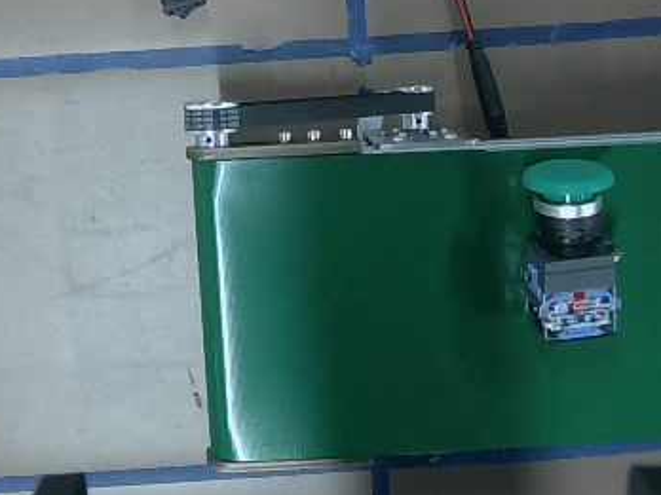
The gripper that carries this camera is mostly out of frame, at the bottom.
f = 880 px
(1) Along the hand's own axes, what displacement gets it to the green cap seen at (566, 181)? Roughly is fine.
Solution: right 4 inches, up 1 inch and forward 9 inches
